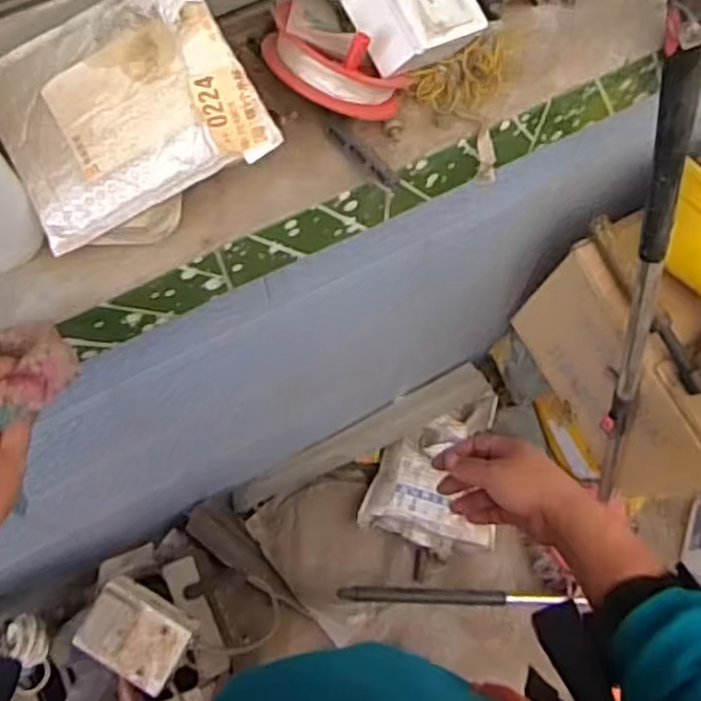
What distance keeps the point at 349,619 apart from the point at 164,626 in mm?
451

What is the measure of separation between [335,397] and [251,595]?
414 mm

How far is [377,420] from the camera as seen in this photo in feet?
4.49

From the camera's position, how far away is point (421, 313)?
3.635ft

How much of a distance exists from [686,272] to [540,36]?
41.9 cm

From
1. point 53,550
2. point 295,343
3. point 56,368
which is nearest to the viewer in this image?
point 56,368

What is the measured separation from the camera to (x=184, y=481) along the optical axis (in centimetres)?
118.9

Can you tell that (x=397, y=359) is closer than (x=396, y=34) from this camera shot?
No

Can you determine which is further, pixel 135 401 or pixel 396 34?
pixel 135 401

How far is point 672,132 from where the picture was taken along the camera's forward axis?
63.1cm

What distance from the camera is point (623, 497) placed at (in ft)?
4.55

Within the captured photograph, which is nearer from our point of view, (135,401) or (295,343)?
(135,401)

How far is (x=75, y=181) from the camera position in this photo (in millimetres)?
483

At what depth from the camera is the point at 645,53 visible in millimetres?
590

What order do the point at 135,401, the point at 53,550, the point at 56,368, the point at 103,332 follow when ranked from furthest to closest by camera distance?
the point at 53,550
the point at 135,401
the point at 103,332
the point at 56,368

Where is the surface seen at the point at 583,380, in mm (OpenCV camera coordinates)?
(355, 45, 1096)

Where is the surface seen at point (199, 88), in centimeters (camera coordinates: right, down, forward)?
(-10.1, -17.5, 46.7)

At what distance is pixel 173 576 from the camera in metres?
1.03

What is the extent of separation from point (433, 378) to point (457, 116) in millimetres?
839

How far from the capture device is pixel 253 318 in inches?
31.99

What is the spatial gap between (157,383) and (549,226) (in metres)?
0.58

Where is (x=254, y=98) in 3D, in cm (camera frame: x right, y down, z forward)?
(-6.5, -17.0, 47.3)

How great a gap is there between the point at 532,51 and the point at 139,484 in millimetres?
825
